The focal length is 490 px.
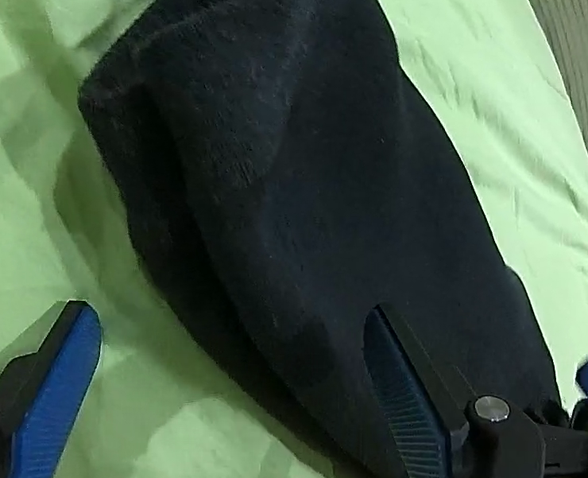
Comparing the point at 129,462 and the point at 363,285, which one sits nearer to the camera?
the point at 129,462

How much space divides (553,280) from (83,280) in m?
0.451

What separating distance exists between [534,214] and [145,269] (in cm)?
39.3

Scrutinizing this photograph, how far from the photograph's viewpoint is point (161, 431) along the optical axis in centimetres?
12.0

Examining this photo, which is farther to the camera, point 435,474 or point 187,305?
point 187,305

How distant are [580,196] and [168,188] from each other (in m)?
0.542

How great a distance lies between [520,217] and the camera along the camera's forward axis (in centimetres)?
38.9

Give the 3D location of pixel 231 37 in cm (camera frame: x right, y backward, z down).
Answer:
(-1.4, -11.0, -4.8)

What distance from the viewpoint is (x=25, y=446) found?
64mm

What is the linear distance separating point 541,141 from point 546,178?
0.037 metres

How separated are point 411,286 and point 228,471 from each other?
0.100 m

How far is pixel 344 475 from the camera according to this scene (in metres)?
0.174

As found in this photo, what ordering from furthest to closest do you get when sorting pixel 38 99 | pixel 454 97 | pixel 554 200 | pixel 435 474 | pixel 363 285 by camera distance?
1. pixel 554 200
2. pixel 454 97
3. pixel 363 285
4. pixel 38 99
5. pixel 435 474

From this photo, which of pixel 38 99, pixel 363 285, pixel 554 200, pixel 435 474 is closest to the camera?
pixel 435 474

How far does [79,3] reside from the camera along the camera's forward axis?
11.2 cm

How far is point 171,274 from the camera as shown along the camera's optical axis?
124 millimetres

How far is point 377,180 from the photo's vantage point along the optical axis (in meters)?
0.176

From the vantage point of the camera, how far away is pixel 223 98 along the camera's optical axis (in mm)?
109

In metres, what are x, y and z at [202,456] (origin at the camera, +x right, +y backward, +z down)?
(-0.024, -0.128, 0.062)

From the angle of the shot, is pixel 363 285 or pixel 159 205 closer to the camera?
pixel 159 205

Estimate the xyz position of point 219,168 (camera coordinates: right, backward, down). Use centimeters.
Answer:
(-1.7, -11.0, -1.6)

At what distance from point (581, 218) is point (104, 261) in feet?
1.805

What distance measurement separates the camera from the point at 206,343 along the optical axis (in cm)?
13.3
